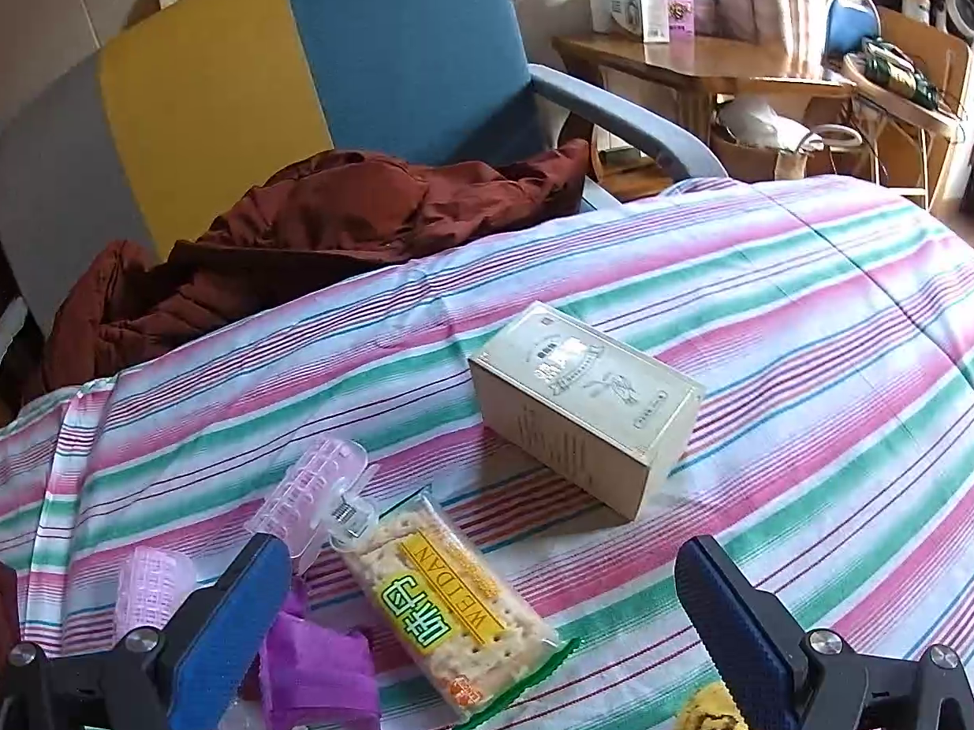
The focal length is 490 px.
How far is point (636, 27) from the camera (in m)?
0.81
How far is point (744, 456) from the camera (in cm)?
22.3
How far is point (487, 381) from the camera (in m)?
0.23
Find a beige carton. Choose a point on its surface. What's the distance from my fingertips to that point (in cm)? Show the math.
Where the fingertips would meet: pixel (486, 532), depth ≈ 12.9 cm
Beige carton: pixel (582, 402), depth ≈ 20.1 cm
Forward = object depth - fingertip depth = 20.1 - 12.9 = 7.2 cm
Right of the fingertips ≈ 4.1 cm
Down from the fingertips ≈ -3.5 cm
Straight-line distance = √(forward² + right² + down²) = √(7.2² + 4.1² + (-3.5)²) = 9.0 cm
